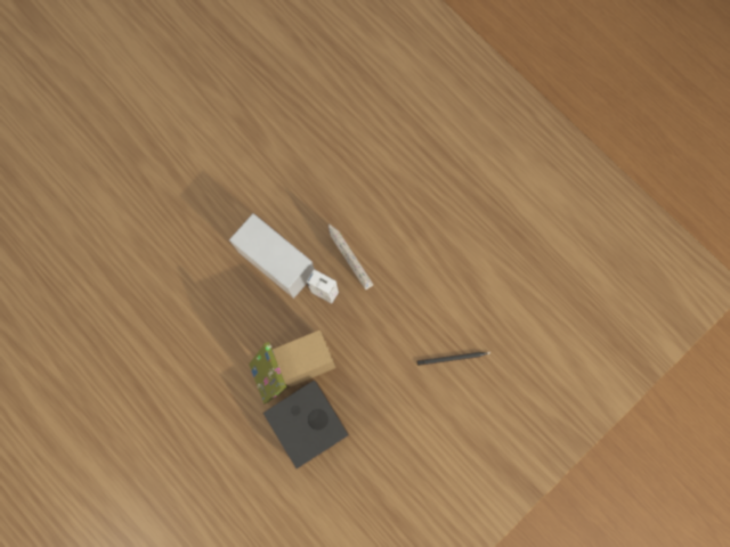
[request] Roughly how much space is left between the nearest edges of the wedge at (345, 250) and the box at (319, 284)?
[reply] 37 mm.
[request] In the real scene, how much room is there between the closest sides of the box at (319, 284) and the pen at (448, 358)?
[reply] 152 mm.
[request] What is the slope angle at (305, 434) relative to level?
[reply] 1°.
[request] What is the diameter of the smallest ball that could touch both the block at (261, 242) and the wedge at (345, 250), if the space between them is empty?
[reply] 50 mm.
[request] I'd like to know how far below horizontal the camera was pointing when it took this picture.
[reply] 78°.
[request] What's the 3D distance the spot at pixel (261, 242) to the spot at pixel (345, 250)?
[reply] 119 mm.
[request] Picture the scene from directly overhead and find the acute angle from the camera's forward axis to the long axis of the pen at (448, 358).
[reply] 84°.
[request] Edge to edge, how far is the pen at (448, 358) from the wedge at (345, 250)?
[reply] 131 mm.
